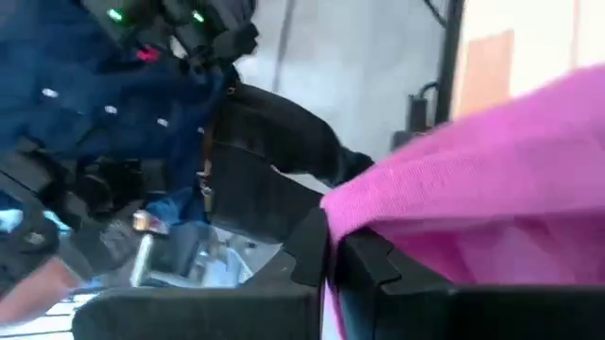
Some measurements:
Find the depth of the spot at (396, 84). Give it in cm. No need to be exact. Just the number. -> 138
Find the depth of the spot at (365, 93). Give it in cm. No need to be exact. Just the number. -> 153
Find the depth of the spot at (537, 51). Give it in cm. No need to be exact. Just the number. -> 25
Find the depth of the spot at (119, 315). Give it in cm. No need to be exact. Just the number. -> 4
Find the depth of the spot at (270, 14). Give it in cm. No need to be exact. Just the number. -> 268
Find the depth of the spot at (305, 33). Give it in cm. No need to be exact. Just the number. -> 212
